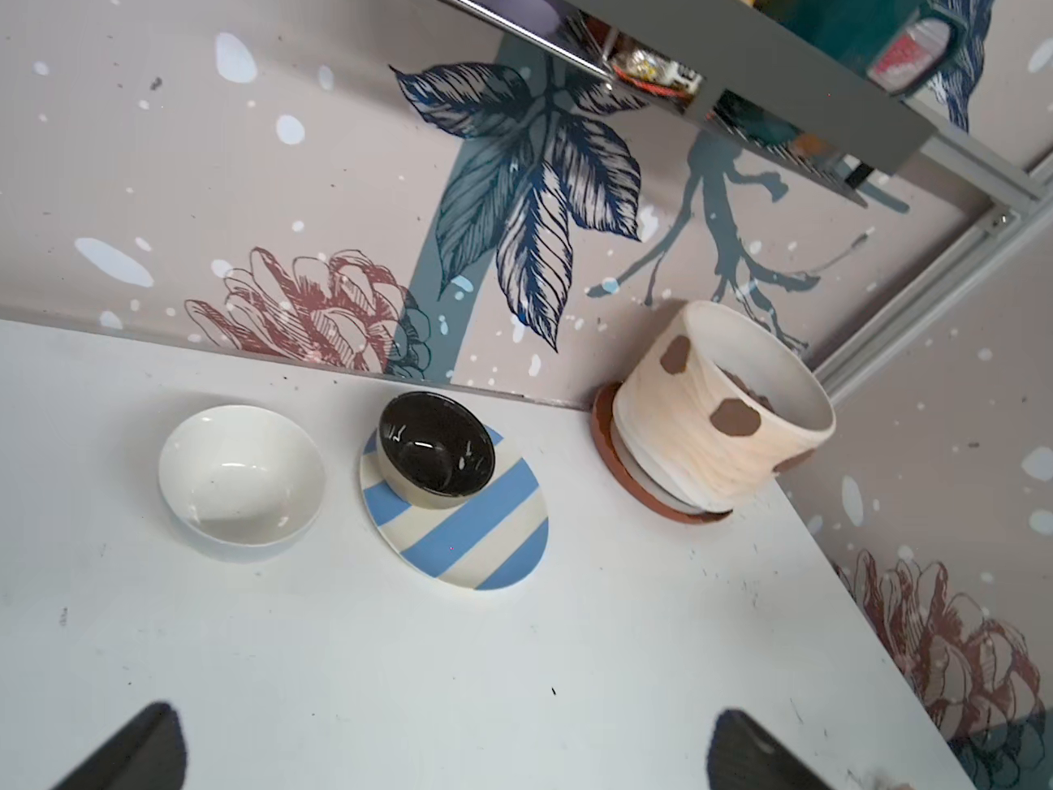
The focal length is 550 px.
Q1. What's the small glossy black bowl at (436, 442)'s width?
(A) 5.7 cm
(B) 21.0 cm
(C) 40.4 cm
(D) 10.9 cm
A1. D

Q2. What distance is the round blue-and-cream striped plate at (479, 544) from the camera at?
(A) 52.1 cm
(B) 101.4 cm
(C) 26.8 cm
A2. A

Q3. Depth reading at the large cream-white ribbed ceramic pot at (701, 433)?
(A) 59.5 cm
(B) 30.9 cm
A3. A

